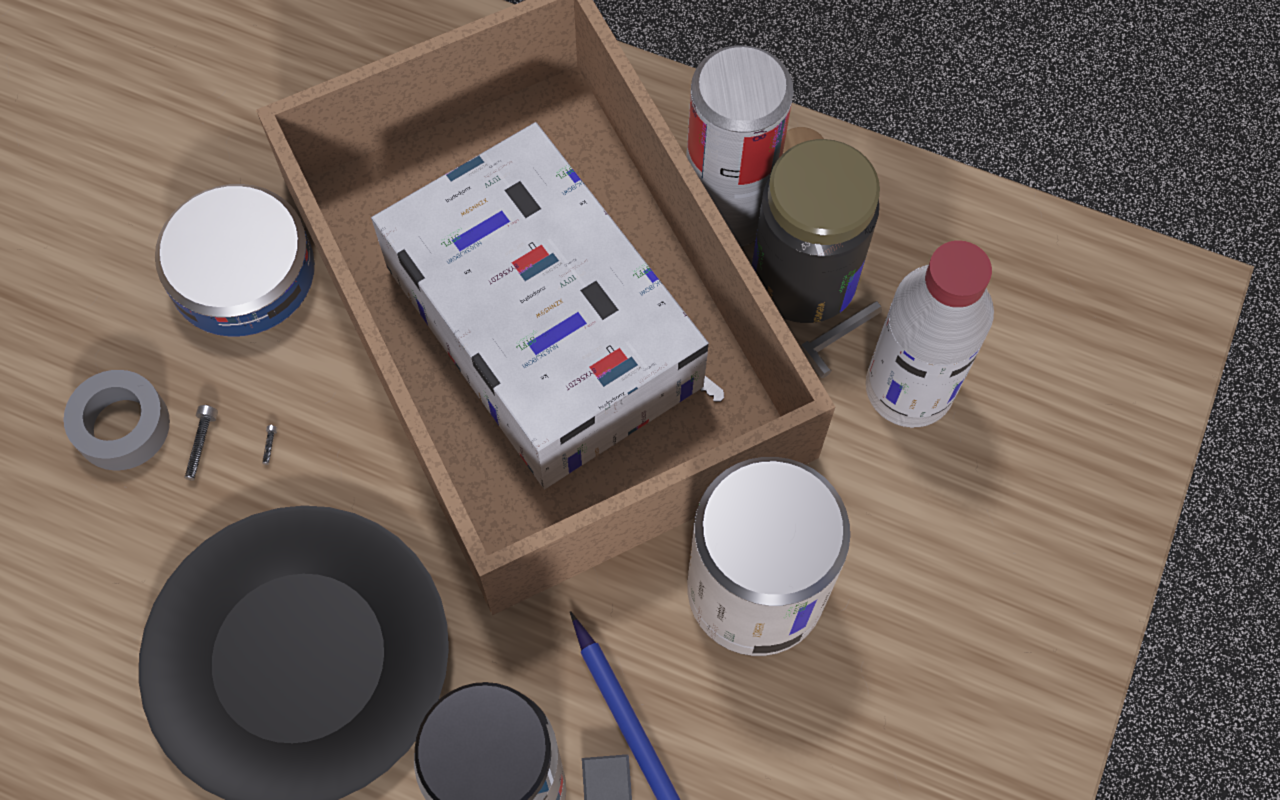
am i right that the point at (248, 594) is further from camera than the point at (1001, 28)
(Y/N) N
What's the straight distance from the bolt @ (269, 443) over to the hex key @ (835, 335)? 32.4 centimetres
Which is nearest the camera out of the hex key @ (835, 335) and the point at (802, 88)? the hex key @ (835, 335)
Between the point at (248, 594) and the point at (1237, 186), how far is it? 133.2 centimetres
If you measured from the camera, would the bolt @ (269, 443) or the point at (770, 539) be closer? the point at (770, 539)
Quick one: the point at (1237, 186) nearer the lens than the point at (585, 138)? (Y/N) N
What depth would a depth sensor at the camera report for the point at (809, 519)? 72.8 centimetres
Measure the straight-line distance from the point at (770, 539) to the point at (809, 519). 2.1 centimetres
